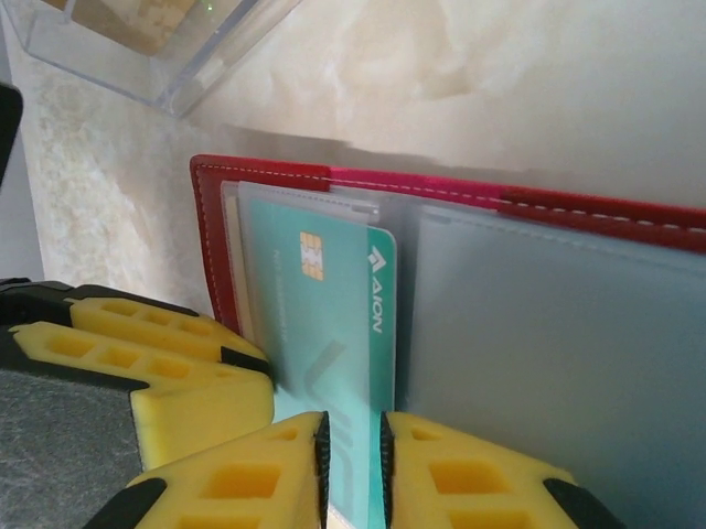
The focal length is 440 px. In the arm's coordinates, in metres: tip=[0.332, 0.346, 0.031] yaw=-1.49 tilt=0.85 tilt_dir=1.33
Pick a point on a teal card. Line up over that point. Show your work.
Teal card: at (331, 299)
Where the gripper would land: (389, 414)
Error right in the picture ≈ -0.016 m
Error up in the picture ≈ 0.025 m
Picture right, in the arm's axes = (cos(yaw), sin(yaw)) = (cos(-1.49), sin(-1.49)) = (0.081, -0.997)
Picture up, in the arm's axes = (-sin(yaw), cos(yaw)) = (0.997, 0.081)
Move = error right · picture right + error up · picture up = -0.016 · (0.081, -0.997) + 0.025 · (0.997, 0.081) = (0.024, 0.018) m
Goal = tip + move = (0.332, 0.346) + (0.024, 0.018) = (0.356, 0.364) m
Length of the move = √(0.024² + 0.018²) = 0.030 m
Lined up to begin with (within 0.02 m)? 0.030 ≥ 0.02, so no
